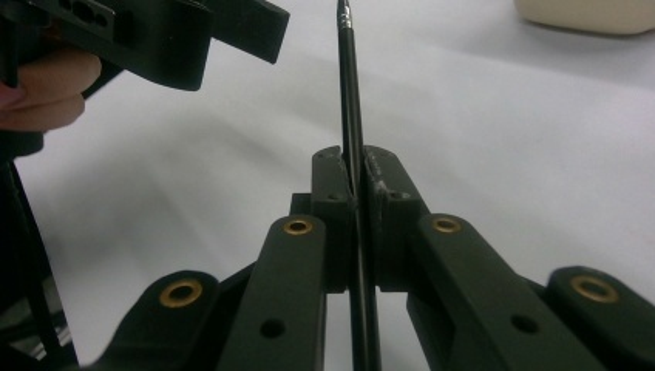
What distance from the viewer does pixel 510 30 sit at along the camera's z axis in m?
0.21

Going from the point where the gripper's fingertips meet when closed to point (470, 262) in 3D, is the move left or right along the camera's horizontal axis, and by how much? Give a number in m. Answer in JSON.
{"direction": "right", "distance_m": 0.017}

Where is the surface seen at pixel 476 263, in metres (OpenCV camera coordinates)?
(0.027, 0.014, 0.061)

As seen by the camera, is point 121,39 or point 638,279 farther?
point 638,279

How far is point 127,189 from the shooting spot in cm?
26.4

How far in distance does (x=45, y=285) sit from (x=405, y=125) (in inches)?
10.82

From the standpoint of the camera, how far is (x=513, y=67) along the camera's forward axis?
0.620 feet

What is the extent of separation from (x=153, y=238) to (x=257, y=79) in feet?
0.50

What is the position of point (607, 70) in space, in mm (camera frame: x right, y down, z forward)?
(139, -57, 165)

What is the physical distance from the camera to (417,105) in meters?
0.20

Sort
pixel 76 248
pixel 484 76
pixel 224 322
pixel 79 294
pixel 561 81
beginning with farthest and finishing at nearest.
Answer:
pixel 76 248 > pixel 79 294 > pixel 484 76 > pixel 561 81 > pixel 224 322

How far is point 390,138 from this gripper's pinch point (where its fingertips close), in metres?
0.09

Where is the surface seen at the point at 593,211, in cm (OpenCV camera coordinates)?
(10.4, 1.0, 13.0)

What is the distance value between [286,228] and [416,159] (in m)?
0.12

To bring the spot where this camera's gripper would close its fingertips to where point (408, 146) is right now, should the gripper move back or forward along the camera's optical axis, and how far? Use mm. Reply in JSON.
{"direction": "forward", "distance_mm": 72}

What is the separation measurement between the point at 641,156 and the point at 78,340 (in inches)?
11.56

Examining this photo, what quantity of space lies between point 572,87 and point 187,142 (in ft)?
0.84

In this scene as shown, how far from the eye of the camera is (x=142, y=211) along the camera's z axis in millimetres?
240

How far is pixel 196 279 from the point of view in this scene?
0.200ft

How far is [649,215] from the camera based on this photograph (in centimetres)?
12.2

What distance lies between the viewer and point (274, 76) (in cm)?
28.0

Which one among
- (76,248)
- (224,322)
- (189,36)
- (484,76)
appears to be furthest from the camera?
(76,248)

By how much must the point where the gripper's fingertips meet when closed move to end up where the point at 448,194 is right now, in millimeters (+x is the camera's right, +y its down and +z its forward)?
(48, -2, 46)

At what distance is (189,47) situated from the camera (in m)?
0.09

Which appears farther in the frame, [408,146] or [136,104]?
[136,104]

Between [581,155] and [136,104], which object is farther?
[136,104]

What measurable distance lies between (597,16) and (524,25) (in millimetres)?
41
